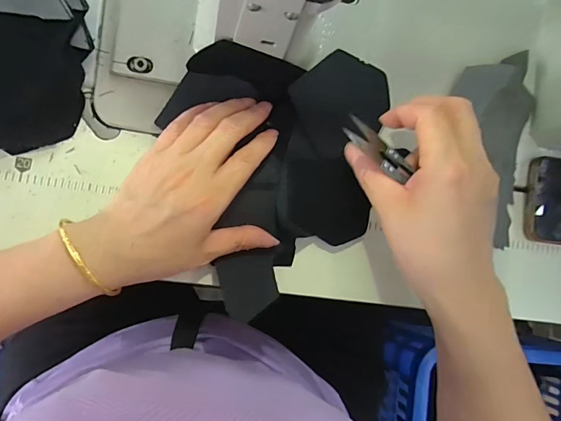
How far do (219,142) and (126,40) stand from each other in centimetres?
11.5

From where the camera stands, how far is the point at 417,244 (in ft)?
0.858

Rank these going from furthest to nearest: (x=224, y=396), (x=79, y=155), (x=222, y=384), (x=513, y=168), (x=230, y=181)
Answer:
(x=513, y=168), (x=79, y=155), (x=230, y=181), (x=222, y=384), (x=224, y=396)

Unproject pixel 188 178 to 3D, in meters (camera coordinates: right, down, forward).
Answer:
(-0.062, -0.022, 0.269)

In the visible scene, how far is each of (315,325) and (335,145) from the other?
224 millimetres

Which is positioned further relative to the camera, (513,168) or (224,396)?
(513,168)

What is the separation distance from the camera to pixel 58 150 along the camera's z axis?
30.2cm

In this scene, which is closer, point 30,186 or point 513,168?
point 30,186

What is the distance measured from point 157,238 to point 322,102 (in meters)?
0.159

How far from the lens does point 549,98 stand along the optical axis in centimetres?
35.5

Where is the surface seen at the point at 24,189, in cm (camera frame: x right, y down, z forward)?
(-19.2, -1.6, 29.3)

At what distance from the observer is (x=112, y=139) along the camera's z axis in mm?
312

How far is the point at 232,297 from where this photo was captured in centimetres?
30.0

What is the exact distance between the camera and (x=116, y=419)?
0.544 ft

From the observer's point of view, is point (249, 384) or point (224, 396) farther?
point (249, 384)

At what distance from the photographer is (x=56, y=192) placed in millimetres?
297

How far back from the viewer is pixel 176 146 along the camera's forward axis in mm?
279

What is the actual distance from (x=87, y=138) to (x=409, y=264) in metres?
0.255

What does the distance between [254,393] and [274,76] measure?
224mm

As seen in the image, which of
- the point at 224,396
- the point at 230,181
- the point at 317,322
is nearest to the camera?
the point at 224,396

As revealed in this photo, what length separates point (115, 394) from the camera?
0.590 feet

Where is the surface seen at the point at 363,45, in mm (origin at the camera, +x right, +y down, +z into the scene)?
(71, -140, 346)

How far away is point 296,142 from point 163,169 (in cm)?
10.7
